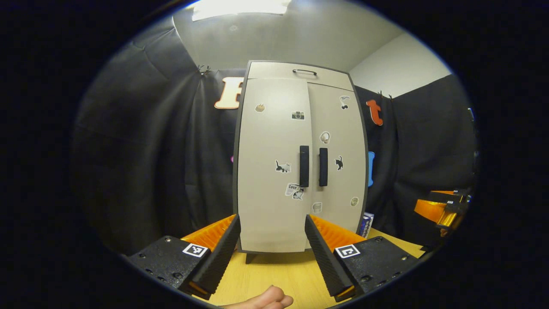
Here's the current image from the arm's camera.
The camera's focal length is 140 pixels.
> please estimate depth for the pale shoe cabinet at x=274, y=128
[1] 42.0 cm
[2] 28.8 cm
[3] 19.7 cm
1
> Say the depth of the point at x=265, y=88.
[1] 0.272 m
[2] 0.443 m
2
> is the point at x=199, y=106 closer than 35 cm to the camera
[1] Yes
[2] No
2
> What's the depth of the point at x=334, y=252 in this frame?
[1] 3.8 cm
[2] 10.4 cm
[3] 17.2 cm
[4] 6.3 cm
4
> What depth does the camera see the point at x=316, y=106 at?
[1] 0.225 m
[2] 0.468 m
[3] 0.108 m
2
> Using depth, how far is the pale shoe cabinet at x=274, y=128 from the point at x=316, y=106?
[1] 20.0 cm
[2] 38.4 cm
1
